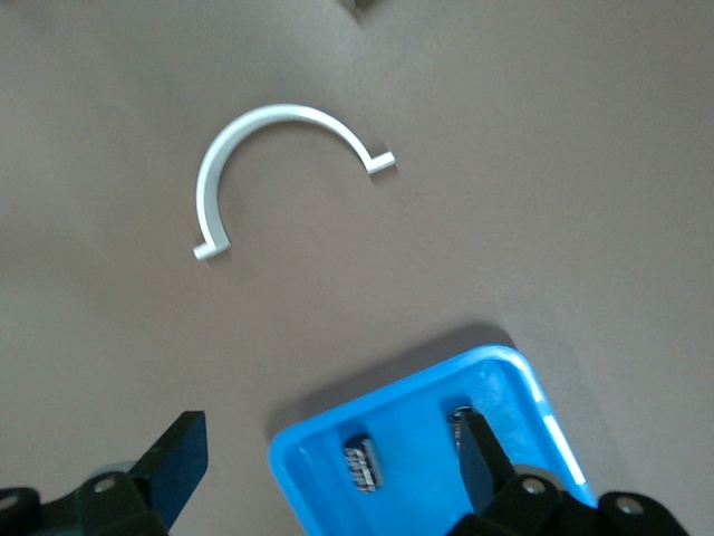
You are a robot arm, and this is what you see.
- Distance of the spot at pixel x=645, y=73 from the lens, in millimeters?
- Approx. 355 mm
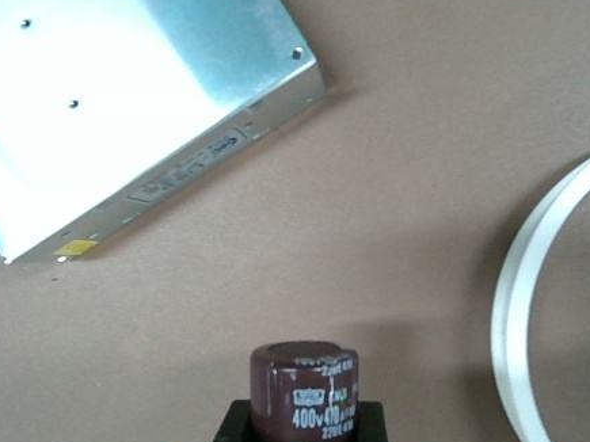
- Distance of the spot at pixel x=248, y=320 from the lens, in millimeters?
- Approx. 217 mm
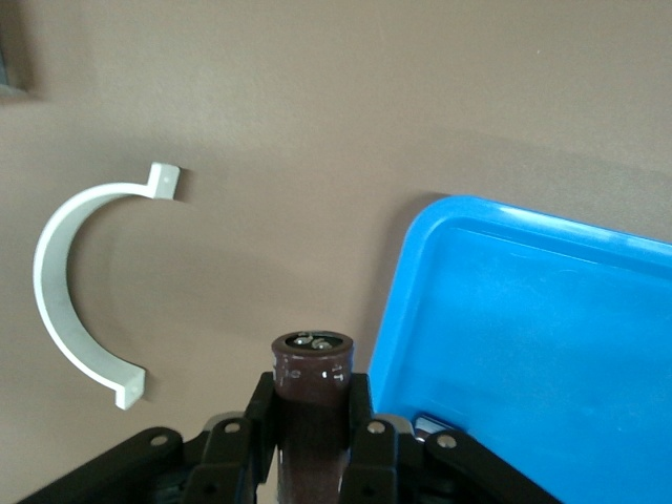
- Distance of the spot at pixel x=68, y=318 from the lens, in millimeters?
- Approx. 334 mm
